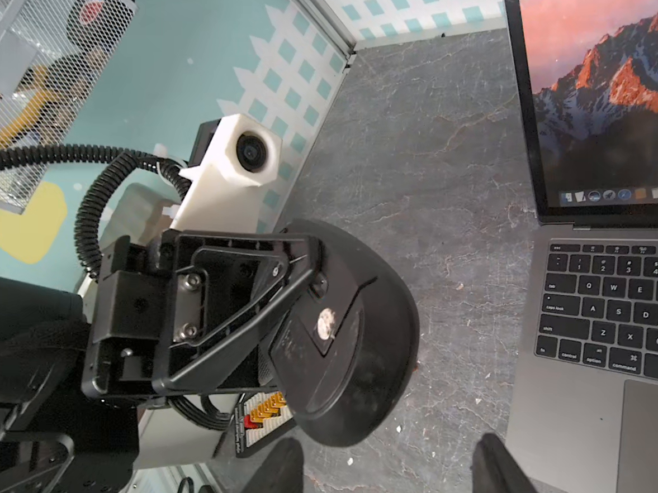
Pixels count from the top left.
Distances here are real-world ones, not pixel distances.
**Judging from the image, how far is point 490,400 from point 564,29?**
Looks like 30.2 cm.

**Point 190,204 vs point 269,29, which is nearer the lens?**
It's point 190,204.

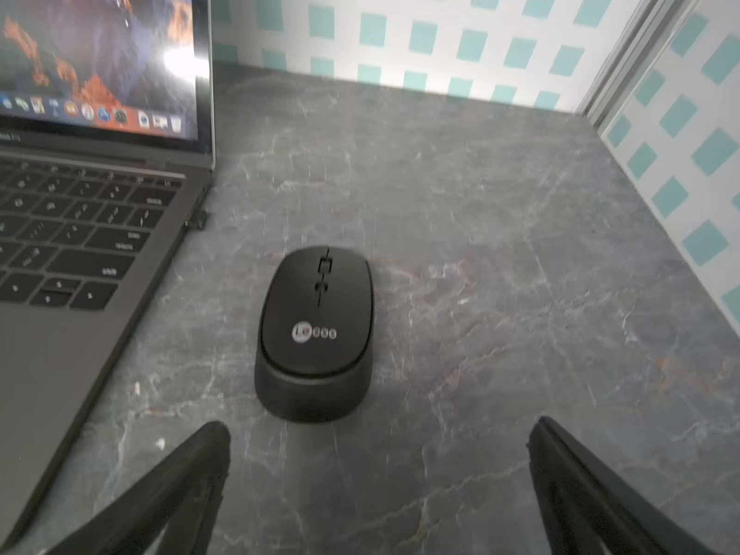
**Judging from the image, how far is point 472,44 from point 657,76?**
Looks like 20.7 cm.

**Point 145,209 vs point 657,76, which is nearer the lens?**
It's point 145,209.

